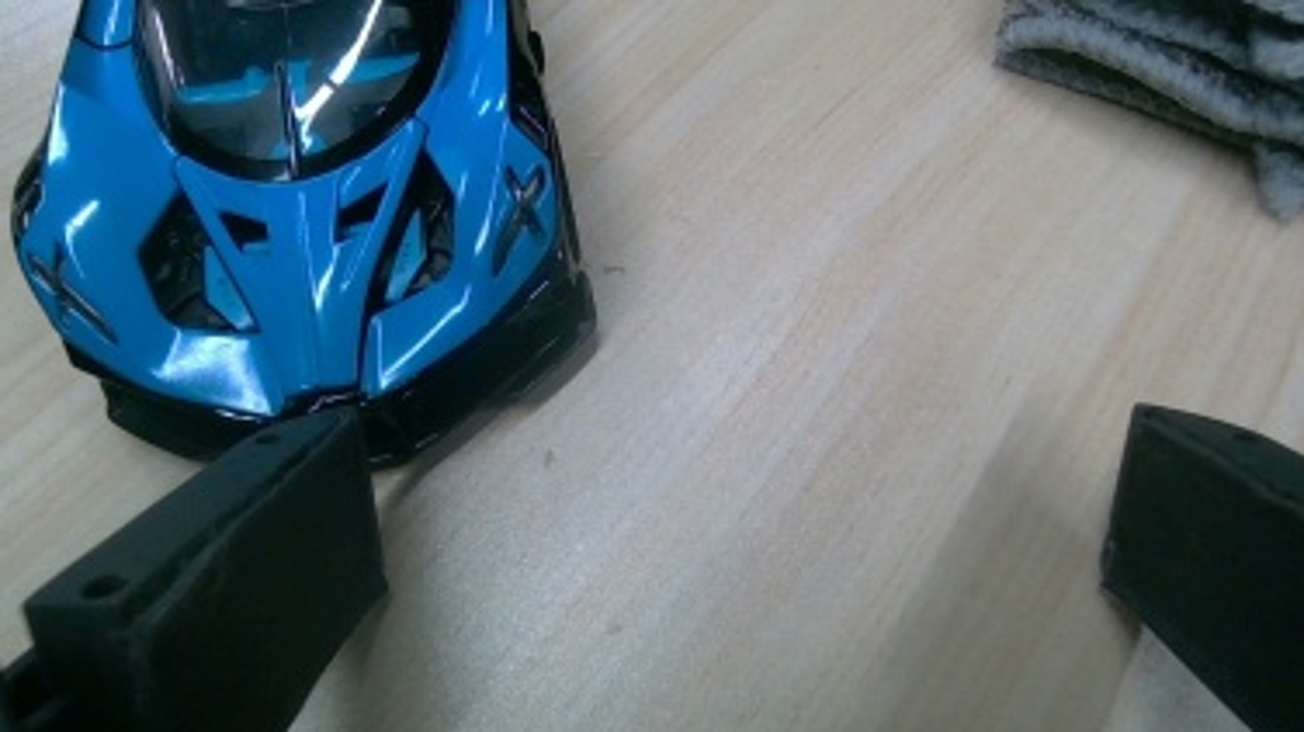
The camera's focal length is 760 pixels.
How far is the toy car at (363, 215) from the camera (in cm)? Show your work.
Physical size ≈ 6.9 cm
Endpoints: (12, 215), (570, 215)
Size in pixels = 570 − 12 = 558 px
Distance = focal length × physical size ÷ size in pixels = 760 × 6.9 ÷ 558 = 9.4 cm
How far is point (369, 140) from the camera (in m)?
0.099
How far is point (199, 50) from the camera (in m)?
0.103
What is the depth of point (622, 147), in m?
0.131
